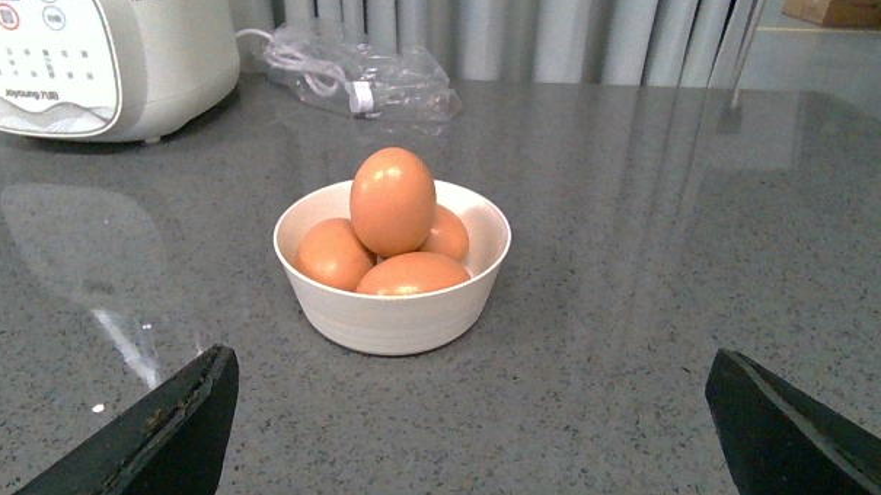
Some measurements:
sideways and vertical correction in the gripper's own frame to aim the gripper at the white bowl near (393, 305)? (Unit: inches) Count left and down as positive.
0.7, 3.2

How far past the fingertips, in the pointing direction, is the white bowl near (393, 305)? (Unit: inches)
4.9

